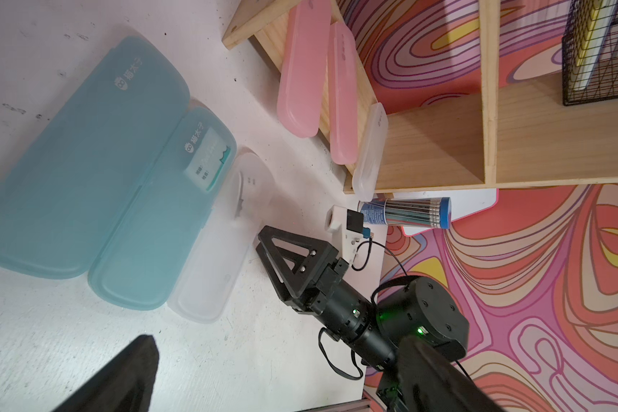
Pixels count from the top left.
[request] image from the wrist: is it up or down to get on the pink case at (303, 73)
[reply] Up
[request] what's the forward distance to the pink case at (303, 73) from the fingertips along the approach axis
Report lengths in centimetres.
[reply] About 30.5 centimetres
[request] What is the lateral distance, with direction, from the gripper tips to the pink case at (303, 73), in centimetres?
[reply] Right 2.5 centimetres
